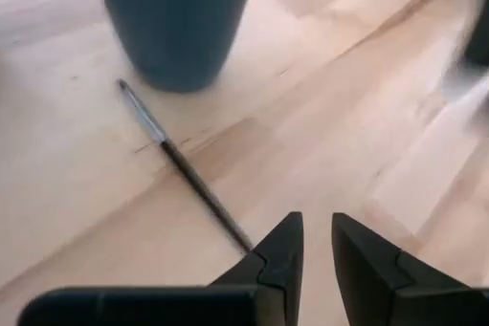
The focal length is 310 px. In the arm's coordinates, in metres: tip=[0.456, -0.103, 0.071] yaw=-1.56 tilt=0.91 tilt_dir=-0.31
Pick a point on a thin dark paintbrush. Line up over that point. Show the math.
Thin dark paintbrush: at (178, 163)
Where the gripper would land: (260, 269)
Gap right in the image ≈ -0.052 m
Gap up in the image ≈ 0.058 m
Image right, in the arm's axes = (cos(yaw), sin(yaw)) = (cos(-1.56), sin(-1.56)) = (0.011, -1.000)
Image up, in the arm's axes = (-sin(yaw), cos(yaw)) = (1.000, 0.011)
Move = gap right · image right + gap up · image up = -0.052 · (0.011, -1.000) + 0.058 · (1.000, 0.011) = (0.057, 0.053) m
New position = tip + move = (0.456, -0.103) + (0.057, 0.053) = (0.513, -0.050) m
Length of the move = √(0.057² + 0.053²) = 0.078 m
Lined up already (within 0.02 m)? 0.078 ≥ 0.02, so no
